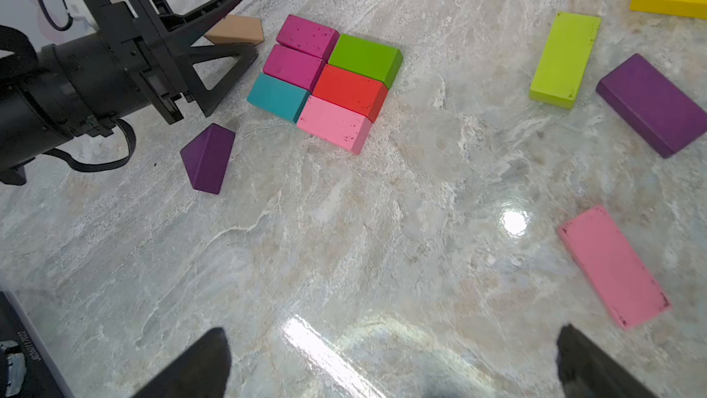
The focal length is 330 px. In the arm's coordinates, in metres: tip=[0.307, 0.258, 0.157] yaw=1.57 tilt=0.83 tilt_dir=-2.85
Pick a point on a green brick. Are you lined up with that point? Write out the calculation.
Green brick: at (570, 43)
Where the gripper would land if lowered straight down: (464, 304)
Error right in the picture ≈ 0.085 m
Error up in the picture ≈ 0.161 m
Picture right, in the arm's axes = (cos(yaw), sin(yaw)) = (cos(1.57), sin(1.57)) = (0.001, 1.000)
Picture up, in the arm's axes = (-sin(yaw), cos(yaw)) = (-1.000, 0.001)
Move = error right * picture right + error up * picture up = 0.085 * (0.001, 1.000) + 0.161 * (-1.000, 0.001) = (-0.161, 0.085) m
Goal = tip + move = (0.307, 0.258) + (-0.161, 0.085) = (0.146, 0.343) m
Length of the move = sqrt((-0.161)^2 + 0.085^2) = 0.182 m
Lined up (within 0.02 m)? 0.182 >= 0.02, so no
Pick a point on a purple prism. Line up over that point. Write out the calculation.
Purple prism: at (659, 111)
Where the gripper would land if lowered straight down: (464, 304)
Error right in the picture ≈ 0.128 m
Error up in the picture ≈ 0.107 m
Picture right, in the arm's axes = (cos(yaw), sin(yaw)) = (cos(1.57), sin(1.57)) = (0.001, 1.000)
Picture up, in the arm's axes = (-sin(yaw), cos(yaw)) = (-1.000, 0.001)
Move = error right * picture right + error up * picture up = 0.128 * (0.001, 1.000) + 0.107 * (-1.000, 0.001) = (-0.107, 0.128) m
Goal = tip + move = (0.307, 0.258) + (-0.107, 0.128) = (0.200, 0.386) m
Length of the move = sqrt((-0.107)^2 + 0.128^2) = 0.167 m
Lined up before moving (within 0.02 m)? 0.167 >= 0.02, so no
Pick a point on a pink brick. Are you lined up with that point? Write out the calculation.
Pink brick: at (626, 285)
Where the gripper would land if lowered straight down: (464, 304)
Error right in the picture ≈ 0.094 m
Error up in the picture ≈ 0.012 m
Picture right, in the arm's axes = (cos(yaw), sin(yaw)) = (cos(1.57), sin(1.57)) = (0.001, 1.000)
Picture up, in the arm's axes = (-sin(yaw), cos(yaw)) = (-1.000, 0.001)
Move = error right * picture right + error up * picture up = 0.094 * (0.001, 1.000) + 0.012 * (-1.000, 0.001) = (-0.012, 0.094) m
Goal = tip + move = (0.307, 0.258) + (-0.012, 0.094) = (0.295, 0.352) m
Length of the move = sqrt((-0.012)^2 + 0.094^2) = 0.095 m
Lined up (within 0.02 m)? 0.095 >= 0.02, so no
